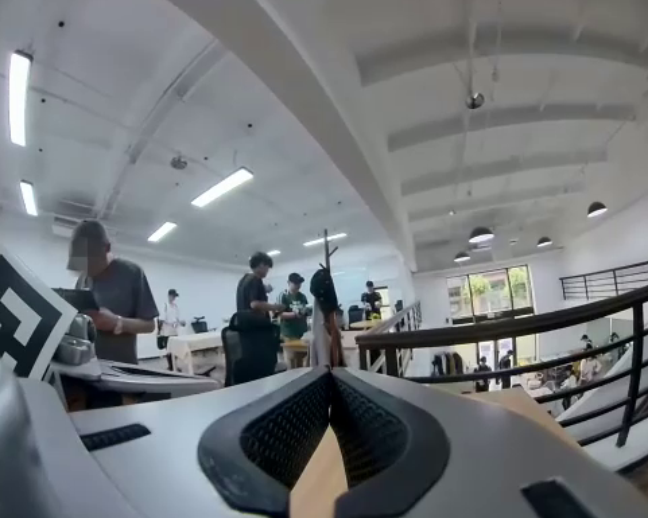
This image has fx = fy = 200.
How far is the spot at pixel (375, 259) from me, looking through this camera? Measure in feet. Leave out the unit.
18.7
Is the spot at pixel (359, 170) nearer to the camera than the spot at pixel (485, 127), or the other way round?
spot at pixel (359, 170)
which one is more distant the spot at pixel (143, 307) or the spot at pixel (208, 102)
spot at pixel (208, 102)
